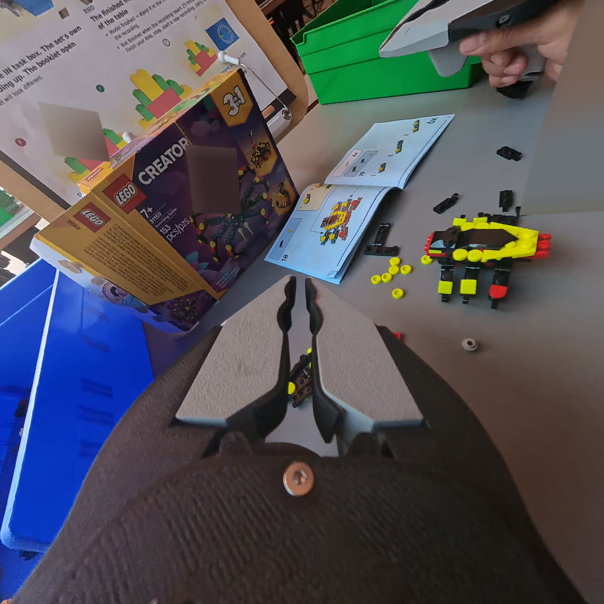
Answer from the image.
> How far into the scene is the spot at x=173, y=399, counting from the camera (cm)?
6.9 centimeters
> camera to the spot at x=75, y=198 distance pls
Report lengths in cm.
24.2 centimeters
> The spot at x=209, y=233: more than 10 centimeters from the lens or not? Return a boolean.
true
